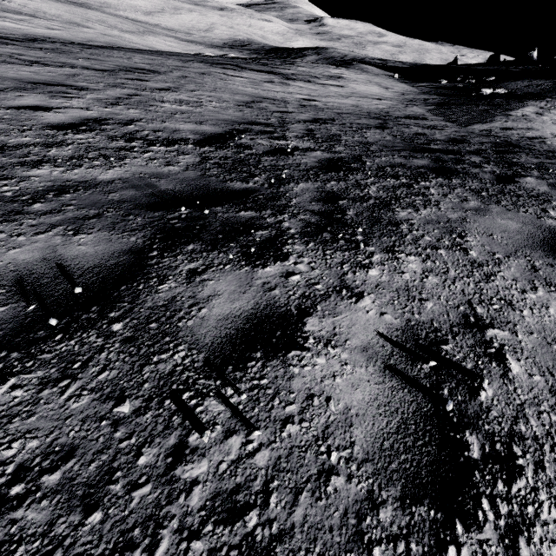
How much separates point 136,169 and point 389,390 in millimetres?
3682

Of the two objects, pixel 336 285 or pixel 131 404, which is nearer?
pixel 131 404

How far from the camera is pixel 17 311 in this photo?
1.64 meters

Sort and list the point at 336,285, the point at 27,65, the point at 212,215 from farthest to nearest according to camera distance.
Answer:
the point at 27,65 > the point at 212,215 > the point at 336,285

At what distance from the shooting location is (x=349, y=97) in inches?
513

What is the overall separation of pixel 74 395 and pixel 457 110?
18.5 meters

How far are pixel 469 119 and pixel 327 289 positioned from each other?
14693 mm

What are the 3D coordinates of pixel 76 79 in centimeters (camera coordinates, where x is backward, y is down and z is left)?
(-650, -464, 473)

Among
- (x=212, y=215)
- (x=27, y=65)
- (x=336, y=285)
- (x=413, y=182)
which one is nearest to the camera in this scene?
(x=336, y=285)

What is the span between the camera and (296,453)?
1.23 m

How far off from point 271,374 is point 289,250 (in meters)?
1.16

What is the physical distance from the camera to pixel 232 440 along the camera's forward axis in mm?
1236

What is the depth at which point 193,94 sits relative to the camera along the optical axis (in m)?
7.63

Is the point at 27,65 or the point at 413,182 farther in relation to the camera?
the point at 27,65

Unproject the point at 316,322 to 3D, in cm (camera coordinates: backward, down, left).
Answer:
(-179, 29, -25)

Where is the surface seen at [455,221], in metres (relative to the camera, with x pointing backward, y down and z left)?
(-3.26, -0.67, -2.08)

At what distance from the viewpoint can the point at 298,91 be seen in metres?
11.9

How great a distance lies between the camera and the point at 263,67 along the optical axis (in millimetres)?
15578

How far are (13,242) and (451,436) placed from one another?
3.12 m

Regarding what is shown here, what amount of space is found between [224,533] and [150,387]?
0.69 meters

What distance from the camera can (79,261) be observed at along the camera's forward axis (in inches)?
79.6

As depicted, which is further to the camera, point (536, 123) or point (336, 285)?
point (536, 123)

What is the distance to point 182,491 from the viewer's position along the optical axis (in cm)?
109
